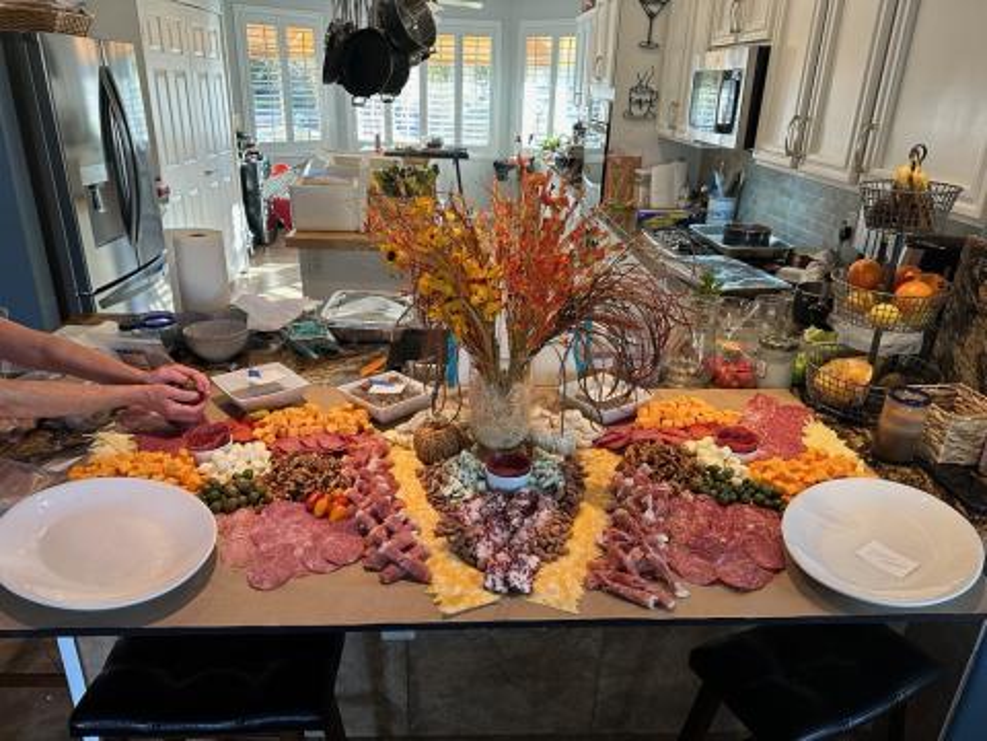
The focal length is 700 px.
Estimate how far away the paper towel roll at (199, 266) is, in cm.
206.1
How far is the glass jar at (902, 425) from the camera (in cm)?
152.3
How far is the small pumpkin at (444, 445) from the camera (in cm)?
148.9
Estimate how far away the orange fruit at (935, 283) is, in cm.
168.9
